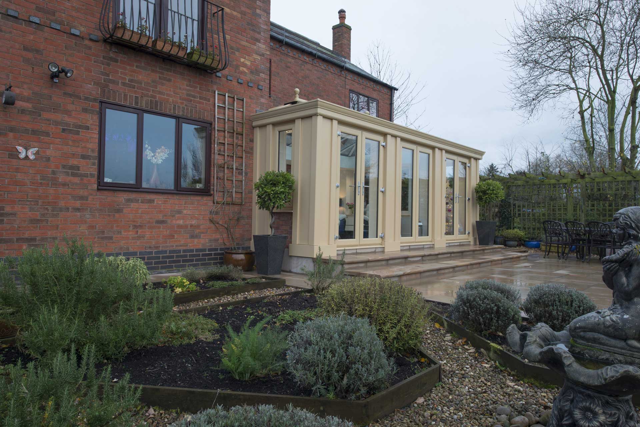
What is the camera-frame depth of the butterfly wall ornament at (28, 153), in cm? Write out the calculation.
Edge pixels: (15, 147), (38, 149)
True size parallel to the image plane ≈ 30.3 cm
Apparent size = √((38 - 15)² + (149 - 147)²) = 23 px
Focal length ≈ 400 px
Depth = focal length × true size / apparent size = 400 × 30.3 / 23 = 527.0 cm
